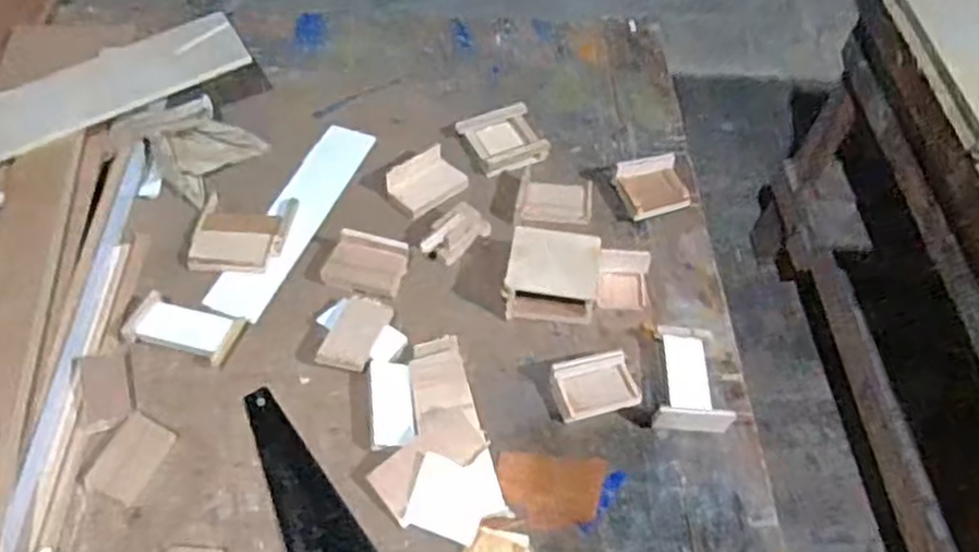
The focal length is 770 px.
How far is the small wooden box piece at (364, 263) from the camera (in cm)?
92.6
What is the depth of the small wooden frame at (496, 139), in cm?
108.1
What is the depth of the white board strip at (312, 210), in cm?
99.1
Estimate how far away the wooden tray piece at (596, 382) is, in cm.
84.4
